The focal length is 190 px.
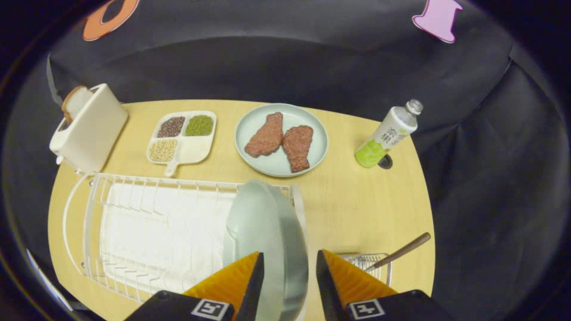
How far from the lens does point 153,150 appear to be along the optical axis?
1.281ft

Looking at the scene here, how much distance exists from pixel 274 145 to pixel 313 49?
0.324 m

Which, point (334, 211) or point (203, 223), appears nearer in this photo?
point (203, 223)

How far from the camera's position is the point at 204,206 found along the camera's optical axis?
33.2cm

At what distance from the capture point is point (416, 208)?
0.402 metres

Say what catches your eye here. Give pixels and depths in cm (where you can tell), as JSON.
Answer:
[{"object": "green drink bottle", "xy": [387, 136], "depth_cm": 33.9}, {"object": "wooden table", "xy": [351, 199], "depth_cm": 39.5}, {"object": "white wire dish rack", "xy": [144, 228]}, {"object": "small wire basket", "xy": [372, 260]}, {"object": "white toaster", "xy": [90, 128]}, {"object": "pale green plate", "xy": [264, 240]}]

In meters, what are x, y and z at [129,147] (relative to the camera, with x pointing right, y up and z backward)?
(-0.419, 0.057, -0.387)

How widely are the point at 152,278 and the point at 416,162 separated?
0.763m

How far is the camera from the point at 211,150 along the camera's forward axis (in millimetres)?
415

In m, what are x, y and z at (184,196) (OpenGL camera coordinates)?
(-0.202, -0.077, -0.337)

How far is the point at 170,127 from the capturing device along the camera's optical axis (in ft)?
1.416

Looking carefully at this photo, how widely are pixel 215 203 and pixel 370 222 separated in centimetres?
32.8

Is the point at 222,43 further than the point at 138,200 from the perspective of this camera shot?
Yes

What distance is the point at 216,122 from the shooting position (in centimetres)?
45.4

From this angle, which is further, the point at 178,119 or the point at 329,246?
the point at 178,119

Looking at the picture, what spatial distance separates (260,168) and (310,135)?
0.156 metres

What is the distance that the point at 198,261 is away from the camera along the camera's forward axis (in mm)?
272

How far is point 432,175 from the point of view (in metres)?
0.732
